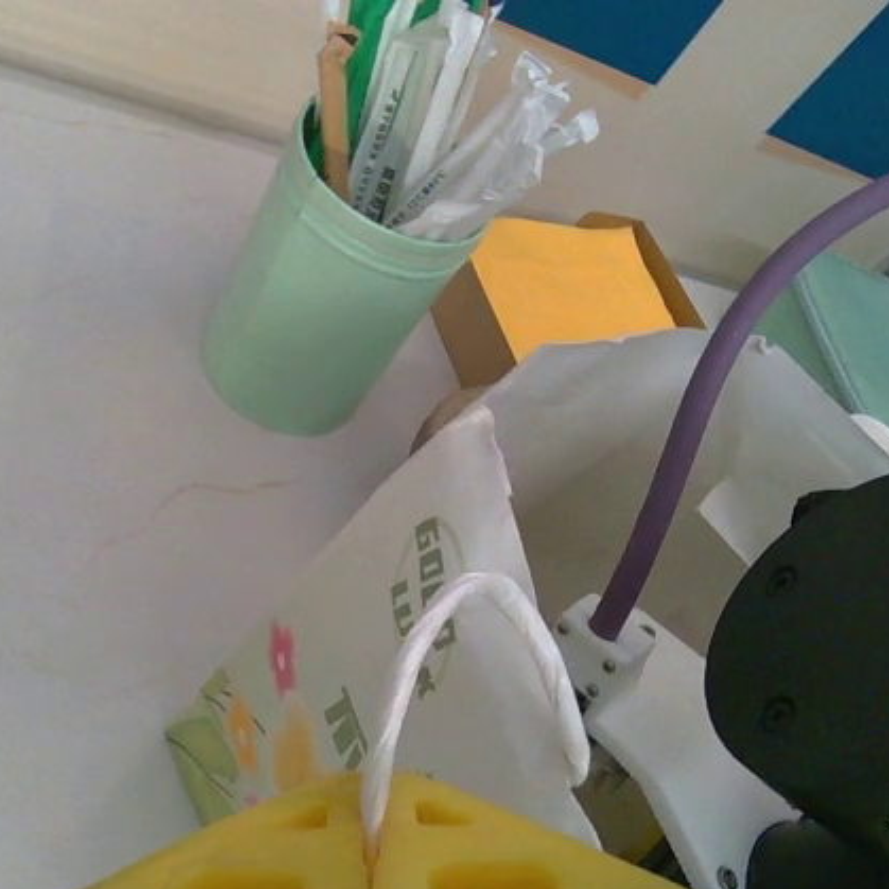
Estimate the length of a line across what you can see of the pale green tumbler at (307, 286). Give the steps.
Physical span ≈ 9.4 cm
Opposite edges: (247, 241), (395, 351)
Span in pixels = √((395 − 247)² + (351 − 241)²) = 184 px
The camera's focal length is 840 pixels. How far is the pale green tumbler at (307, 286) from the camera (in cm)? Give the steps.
Distance from the camera = focal length × physical span / span in pixels = 840 × 9.4 / 184 = 42.9 cm
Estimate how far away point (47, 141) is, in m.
0.520
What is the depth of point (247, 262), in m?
0.426
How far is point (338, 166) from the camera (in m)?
0.379
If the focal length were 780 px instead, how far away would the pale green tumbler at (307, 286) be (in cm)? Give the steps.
Distance from the camera = focal length × physical span / span in pixels = 780 × 9.4 / 184 = 39.8 cm
